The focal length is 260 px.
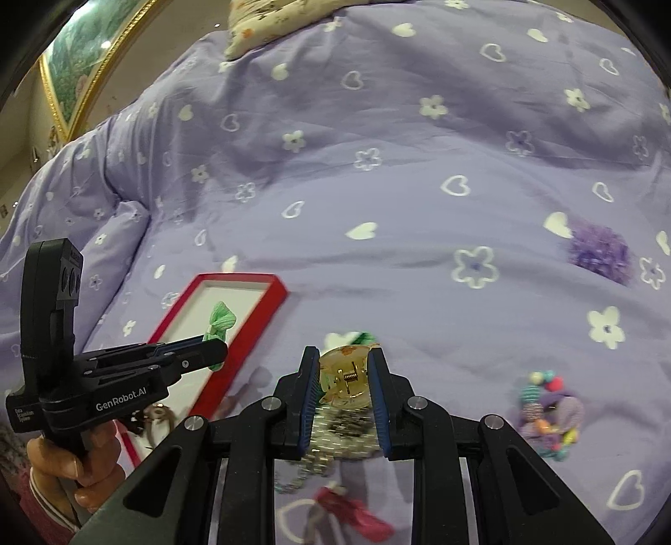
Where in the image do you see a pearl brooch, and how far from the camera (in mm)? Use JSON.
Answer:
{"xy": [347, 424], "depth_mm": 170}

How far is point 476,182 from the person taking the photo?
0.29 metres

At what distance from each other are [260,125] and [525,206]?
455mm

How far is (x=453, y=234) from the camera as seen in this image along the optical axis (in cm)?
25.6

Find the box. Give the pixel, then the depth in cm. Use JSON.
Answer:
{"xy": [268, 303], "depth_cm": 28.1}

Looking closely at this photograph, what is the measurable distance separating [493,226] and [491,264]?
6.9 centimetres

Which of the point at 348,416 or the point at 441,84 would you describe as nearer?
the point at 348,416

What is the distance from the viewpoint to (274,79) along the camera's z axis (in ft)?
1.16

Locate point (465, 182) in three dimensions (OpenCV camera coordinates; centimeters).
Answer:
(16.6, -13.9, 29.7)

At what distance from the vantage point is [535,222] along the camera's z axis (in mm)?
233

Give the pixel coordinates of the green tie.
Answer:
(222, 318)

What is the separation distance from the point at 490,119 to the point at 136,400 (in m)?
0.48

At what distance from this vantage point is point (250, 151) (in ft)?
1.39

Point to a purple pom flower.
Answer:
[599,251]

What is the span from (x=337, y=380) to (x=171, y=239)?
2.033ft

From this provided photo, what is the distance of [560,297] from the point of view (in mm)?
166

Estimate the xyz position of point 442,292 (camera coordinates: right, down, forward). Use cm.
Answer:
(9.1, 0.5, 22.0)

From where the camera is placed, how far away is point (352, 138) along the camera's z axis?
38.1cm

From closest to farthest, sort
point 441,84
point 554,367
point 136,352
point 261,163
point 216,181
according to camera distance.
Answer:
point 554,367 < point 136,352 < point 441,84 < point 261,163 < point 216,181

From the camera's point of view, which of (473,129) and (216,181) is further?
(216,181)

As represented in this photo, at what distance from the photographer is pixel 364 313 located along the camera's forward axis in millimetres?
240
